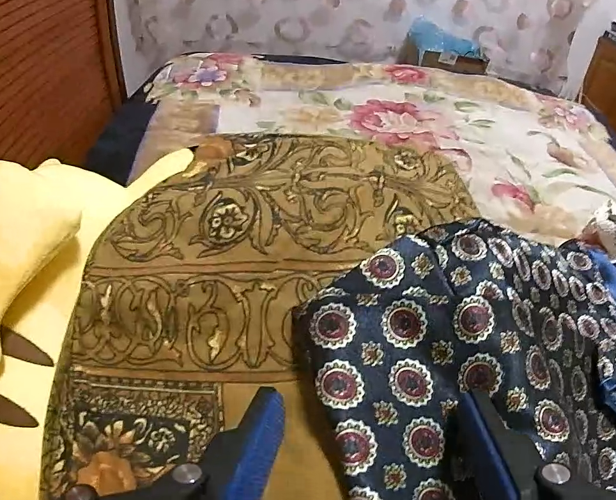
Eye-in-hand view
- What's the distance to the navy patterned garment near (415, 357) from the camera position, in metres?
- 0.107m
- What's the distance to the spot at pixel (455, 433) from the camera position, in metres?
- 0.093m
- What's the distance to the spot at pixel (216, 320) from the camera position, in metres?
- 0.127m
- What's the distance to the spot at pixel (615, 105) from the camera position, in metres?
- 1.440m
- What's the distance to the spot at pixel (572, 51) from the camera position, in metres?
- 1.556m
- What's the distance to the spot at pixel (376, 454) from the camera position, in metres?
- 0.090m
